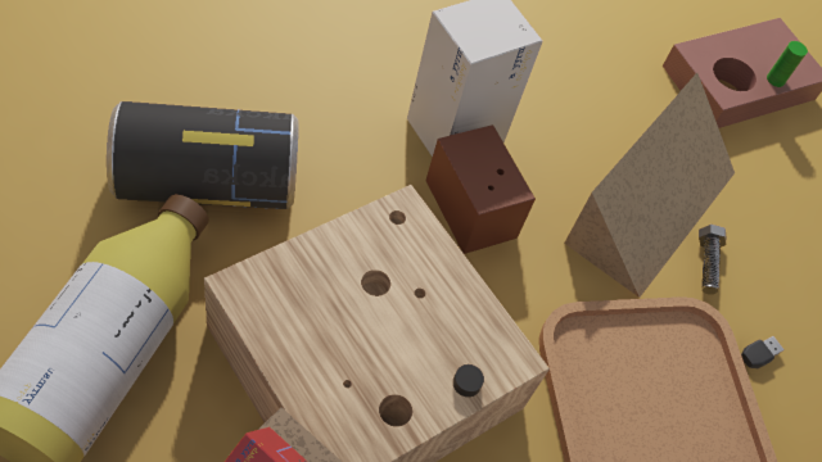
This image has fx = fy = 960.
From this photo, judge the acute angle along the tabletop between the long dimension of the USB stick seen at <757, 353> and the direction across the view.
29°

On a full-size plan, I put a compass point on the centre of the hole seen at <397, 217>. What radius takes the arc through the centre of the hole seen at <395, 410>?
13.2 cm

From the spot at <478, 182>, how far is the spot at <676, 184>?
16.2 cm

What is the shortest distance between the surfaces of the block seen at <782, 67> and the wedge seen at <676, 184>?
2.4 cm

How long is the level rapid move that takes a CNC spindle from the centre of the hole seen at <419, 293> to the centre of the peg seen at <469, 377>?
6.4 cm

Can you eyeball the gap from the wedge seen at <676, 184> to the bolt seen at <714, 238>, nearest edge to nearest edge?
0.8 cm

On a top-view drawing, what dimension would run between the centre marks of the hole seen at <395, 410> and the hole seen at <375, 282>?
8.3 cm

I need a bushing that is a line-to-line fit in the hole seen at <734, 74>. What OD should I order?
3.7 cm

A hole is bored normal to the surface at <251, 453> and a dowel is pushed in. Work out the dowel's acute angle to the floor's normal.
36°

